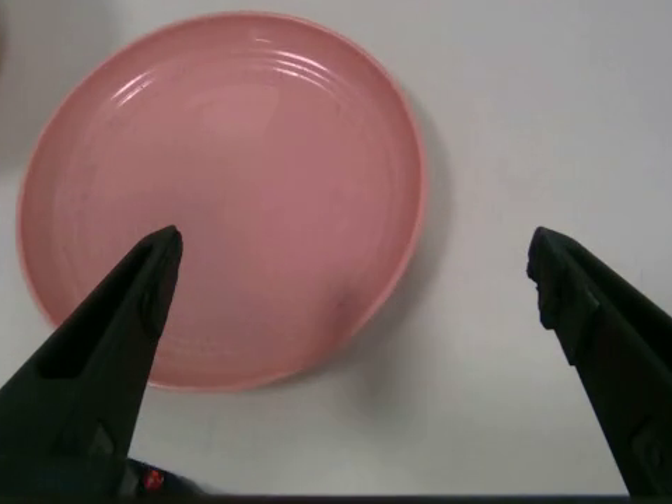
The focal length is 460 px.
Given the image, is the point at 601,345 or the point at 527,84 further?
the point at 527,84

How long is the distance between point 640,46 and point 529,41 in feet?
0.158

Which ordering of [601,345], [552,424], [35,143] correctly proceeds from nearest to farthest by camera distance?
[601,345] → [552,424] → [35,143]

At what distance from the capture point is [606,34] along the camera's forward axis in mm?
210

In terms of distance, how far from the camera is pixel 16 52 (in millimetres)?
237

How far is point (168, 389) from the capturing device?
6.62 inches

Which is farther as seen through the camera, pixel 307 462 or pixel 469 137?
pixel 469 137

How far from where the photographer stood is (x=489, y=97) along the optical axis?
204mm

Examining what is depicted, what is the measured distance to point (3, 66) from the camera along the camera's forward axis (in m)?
0.235

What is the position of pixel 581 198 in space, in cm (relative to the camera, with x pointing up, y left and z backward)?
(2.2, -10.0, -18.6)

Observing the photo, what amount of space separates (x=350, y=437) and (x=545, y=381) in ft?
0.240

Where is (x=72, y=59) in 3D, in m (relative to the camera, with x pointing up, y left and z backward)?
(0.101, 0.139, -0.232)

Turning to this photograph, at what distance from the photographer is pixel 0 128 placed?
0.729 feet

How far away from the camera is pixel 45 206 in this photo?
0.655 ft

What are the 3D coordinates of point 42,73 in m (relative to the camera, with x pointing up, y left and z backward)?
(0.093, 0.154, -0.231)

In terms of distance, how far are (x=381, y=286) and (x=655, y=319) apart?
3.65 inches

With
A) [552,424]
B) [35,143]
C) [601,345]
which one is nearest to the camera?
[601,345]

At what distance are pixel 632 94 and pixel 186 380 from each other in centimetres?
22.2

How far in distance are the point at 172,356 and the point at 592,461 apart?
6.21 inches

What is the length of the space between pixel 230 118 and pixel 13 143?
11.1cm

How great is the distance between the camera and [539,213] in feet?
0.609

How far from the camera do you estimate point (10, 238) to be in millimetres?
202
